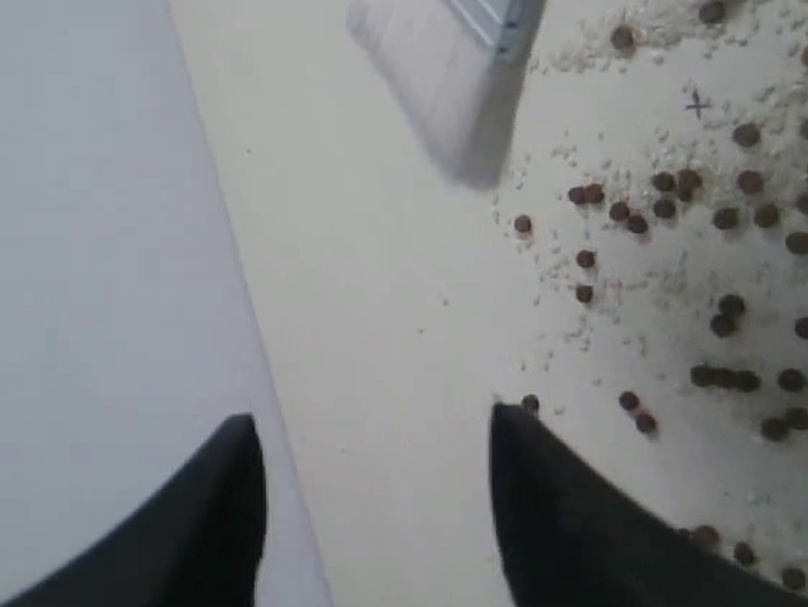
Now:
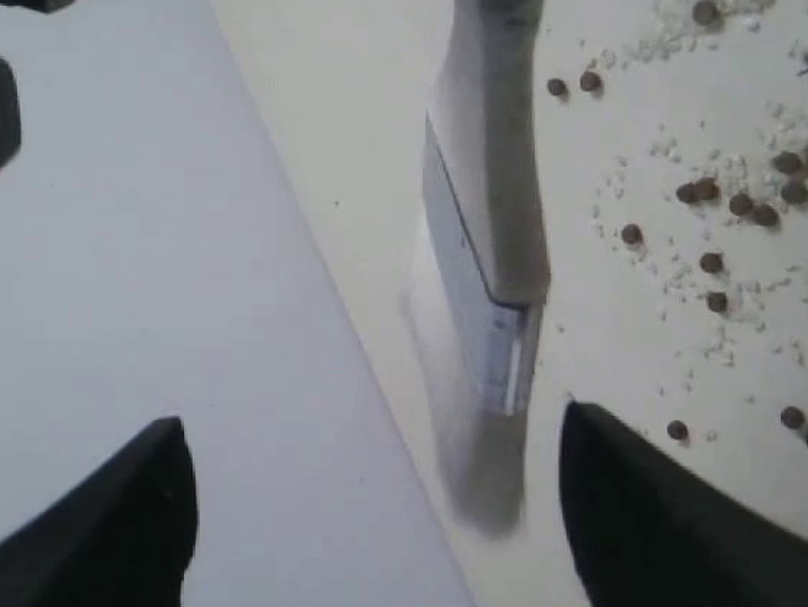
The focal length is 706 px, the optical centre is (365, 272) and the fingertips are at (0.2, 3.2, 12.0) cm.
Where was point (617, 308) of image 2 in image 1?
[498, 289]
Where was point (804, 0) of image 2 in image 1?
[703, 45]
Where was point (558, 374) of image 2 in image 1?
[435, 344]
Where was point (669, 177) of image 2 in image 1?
[564, 178]
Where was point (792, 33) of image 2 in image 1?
[688, 72]
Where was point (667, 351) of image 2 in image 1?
[534, 333]
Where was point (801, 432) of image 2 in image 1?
[633, 413]
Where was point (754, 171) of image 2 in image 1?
[635, 185]
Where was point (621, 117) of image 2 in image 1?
[534, 117]
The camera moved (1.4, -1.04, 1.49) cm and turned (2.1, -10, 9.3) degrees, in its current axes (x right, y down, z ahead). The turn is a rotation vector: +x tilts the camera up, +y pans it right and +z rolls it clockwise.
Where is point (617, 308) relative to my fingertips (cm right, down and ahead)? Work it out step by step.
In image 1: (498, 289)
Lens distortion: small
With the camera's turn undone = (498, 289) rotated by (-2.1, 10, -9.3) degrees = (634, 283)
Shift in y = 283 − 308 = -25 px
Pixels from centre = 283 − 272 = 11 px
Depth = (focal length × move down − pixels from centre × move ahead) / shift = (706 × (-1.04) − 11 × 1.49) / (-25) = (-734.24 − 16.39) / (-25) = -750.63 / (-25) = 30.0 cm
Right of the camera = (x − centre x) × depth / focal length = (617 − 365) × 30.0 / 706 = 10.7 cm
Down from the camera = (y − centre y) × depth / focal length = (308 − 272) × 30.0 / 706 = 1.5 cm
Offset = (right, down, depth) − fingertips = (10.7, 1.5, 30.0) − (0.2, 3.2, 12.0) = (10.5, -1.7, 18.0) cm
Is that point where the fingertips would close? no
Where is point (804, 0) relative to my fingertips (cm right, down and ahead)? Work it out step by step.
In image 1: (703, 45)
Lens distortion: small, but the shift is too small to rely on once the turn is undone
Depth ≈ 21.2 cm
Right of the camera ≈ 13.0 cm
Down from the camera ≈ -8.1 cm
Offset = (right, down, depth) − fingertips = (13.0, -8.1, 21.2) − (0.2, 3.2, 12.0) = (12.8, -11.3, 9.2) cm
Is that point where the fingertips would close? no
